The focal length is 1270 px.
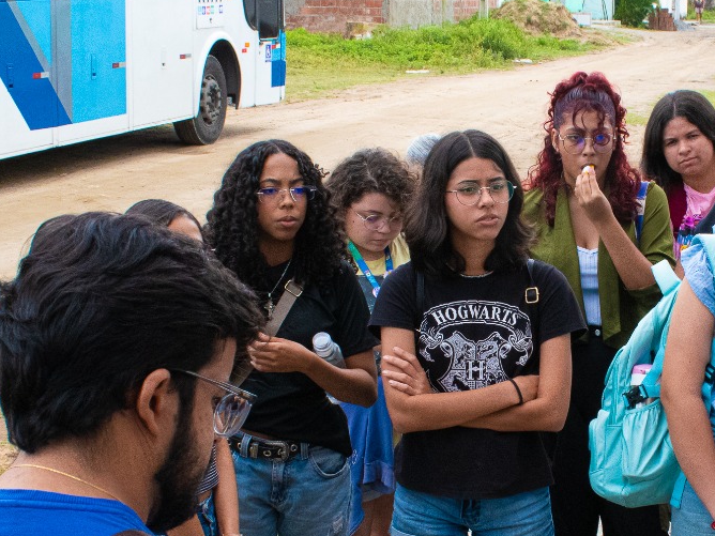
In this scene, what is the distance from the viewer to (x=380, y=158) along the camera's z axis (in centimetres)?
433

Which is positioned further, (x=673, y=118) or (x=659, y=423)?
(x=673, y=118)

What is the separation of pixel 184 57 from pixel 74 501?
15.5m

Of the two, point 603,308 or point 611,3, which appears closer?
point 603,308

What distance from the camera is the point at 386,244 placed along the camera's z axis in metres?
4.33

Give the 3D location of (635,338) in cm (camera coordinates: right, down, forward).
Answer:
(73, 18, 328)

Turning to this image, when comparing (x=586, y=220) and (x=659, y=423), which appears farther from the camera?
(x=586, y=220)

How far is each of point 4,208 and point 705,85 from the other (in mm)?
19955

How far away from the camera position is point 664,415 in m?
3.12

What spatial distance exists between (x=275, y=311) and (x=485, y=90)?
875 inches

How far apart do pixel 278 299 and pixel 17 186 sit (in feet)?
36.3

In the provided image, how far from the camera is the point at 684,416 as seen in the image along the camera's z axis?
297 centimetres

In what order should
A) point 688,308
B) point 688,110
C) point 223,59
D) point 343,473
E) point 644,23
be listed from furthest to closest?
point 644,23 → point 223,59 → point 688,110 → point 343,473 → point 688,308

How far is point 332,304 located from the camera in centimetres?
361

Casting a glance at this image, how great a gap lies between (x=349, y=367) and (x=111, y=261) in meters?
2.10

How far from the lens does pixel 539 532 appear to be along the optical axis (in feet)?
10.7

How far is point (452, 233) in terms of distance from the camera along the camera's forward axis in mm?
3381

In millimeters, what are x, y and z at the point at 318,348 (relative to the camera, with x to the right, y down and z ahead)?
(-104, 219, 3487)

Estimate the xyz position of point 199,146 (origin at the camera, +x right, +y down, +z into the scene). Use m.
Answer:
(-2.04, -1.58, 17.33)

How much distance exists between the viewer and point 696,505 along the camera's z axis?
3003 mm

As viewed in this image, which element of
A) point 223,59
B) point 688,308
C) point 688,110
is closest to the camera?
point 688,308

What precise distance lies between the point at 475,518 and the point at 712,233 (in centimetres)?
96

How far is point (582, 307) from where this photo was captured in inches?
152
